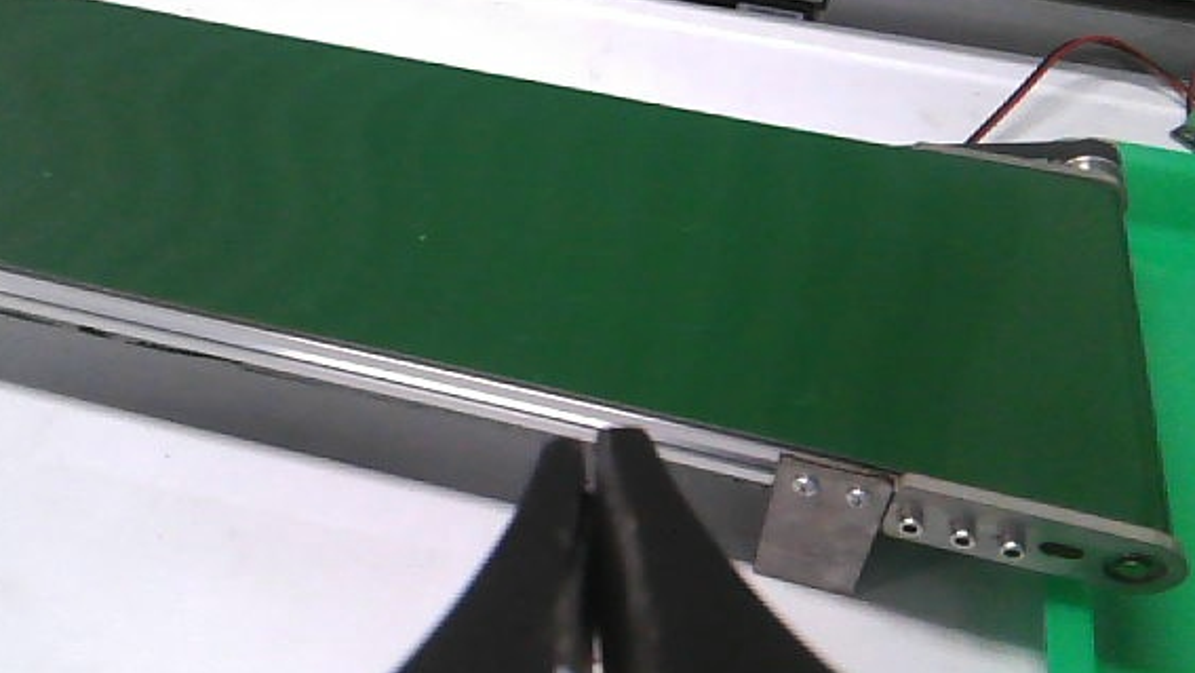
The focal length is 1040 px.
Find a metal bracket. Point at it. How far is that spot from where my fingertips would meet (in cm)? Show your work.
Where the fingertips would meet: at (612, 516), depth ≈ 11.7 cm
Metal bracket: at (829, 507), depth ≈ 31.5 cm
Ahead = object depth - fingertip depth = 31.5 - 11.7 = 19.8 cm
Right of the fingertips ≈ 7.1 cm
Down from the fingertips ≈ 5.2 cm
Total distance = sqrt(ahead^2 + right^2 + down^2) = sqrt(19.8^2 + 7.1^2 + 5.2^2) = 21.7 cm
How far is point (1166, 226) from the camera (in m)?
0.469
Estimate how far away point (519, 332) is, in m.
0.334
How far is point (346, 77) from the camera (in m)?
0.423
